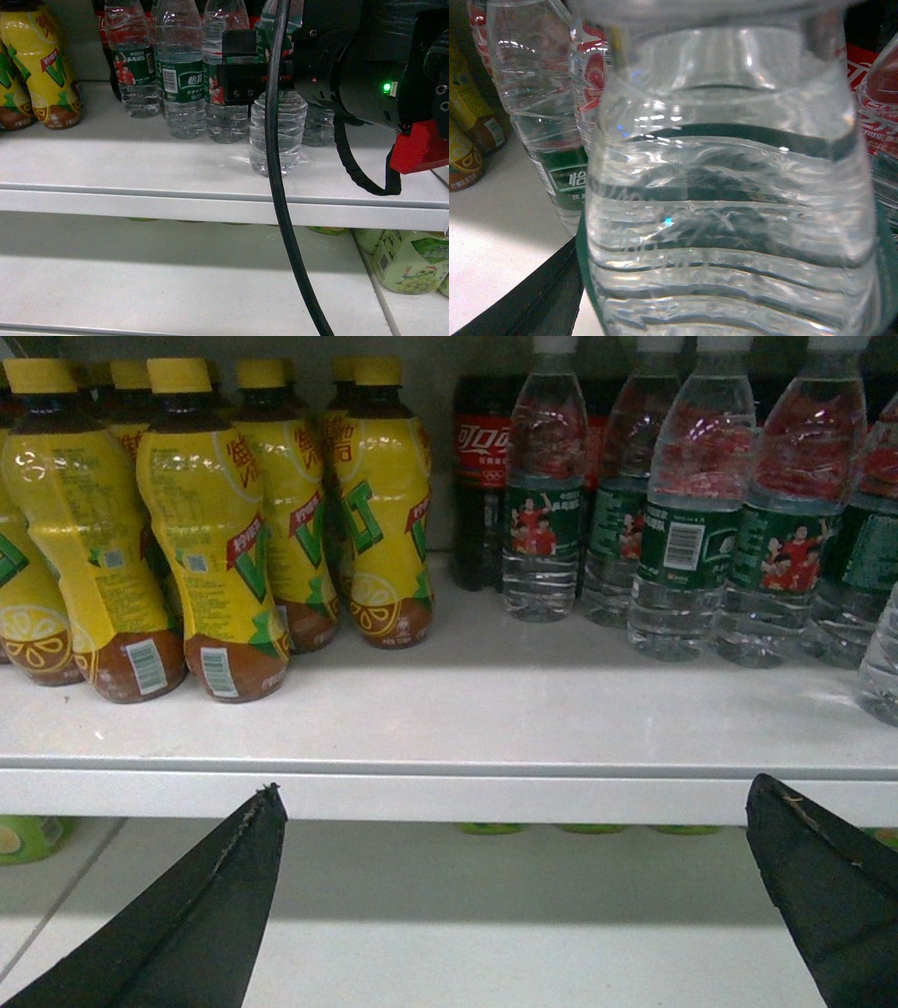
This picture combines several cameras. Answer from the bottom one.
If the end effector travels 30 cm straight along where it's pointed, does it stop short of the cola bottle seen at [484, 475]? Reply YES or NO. YES
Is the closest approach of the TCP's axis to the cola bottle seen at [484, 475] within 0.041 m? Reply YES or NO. YES
